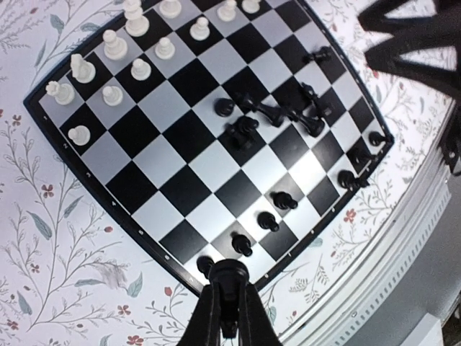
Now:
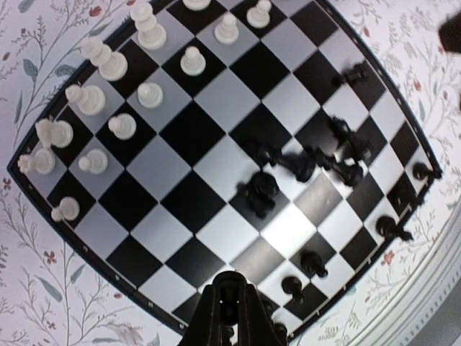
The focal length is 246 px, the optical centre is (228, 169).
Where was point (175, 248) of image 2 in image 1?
[170, 175]
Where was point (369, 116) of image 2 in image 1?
[331, 87]
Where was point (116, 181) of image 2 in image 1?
[127, 113]
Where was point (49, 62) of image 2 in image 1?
[75, 19]
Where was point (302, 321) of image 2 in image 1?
[275, 262]
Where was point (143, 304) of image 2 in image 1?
[134, 232]
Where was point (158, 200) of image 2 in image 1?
[160, 132]
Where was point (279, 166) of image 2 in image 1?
[258, 113]
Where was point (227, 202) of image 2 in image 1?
[217, 138]
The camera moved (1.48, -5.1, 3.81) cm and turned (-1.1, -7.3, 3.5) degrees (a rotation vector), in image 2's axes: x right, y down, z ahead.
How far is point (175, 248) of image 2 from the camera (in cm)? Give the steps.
Same point in image 1: (170, 175)
Lens distortion: small
With the camera's turn undone = (170, 175) rotated by (1.1, 7.3, -3.5) degrees = (203, 173)
Disparity in y = 173 - 248 = -75 px
Pixels from centre = 173 - 169 = 4 px
Depth = (focal length * move down - pixels from centre * move ahead) / disparity = (246 * (-5.1) - 4 * 3.81) / (-75) = (-1254.6 - 15.24) / (-75) = -1269.84 / (-75) = 16.9 cm
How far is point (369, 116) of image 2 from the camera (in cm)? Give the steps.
Same point in image 1: (331, 87)
Lens distortion: too large to triangulate
Depth by eye ≈ 16.9 cm
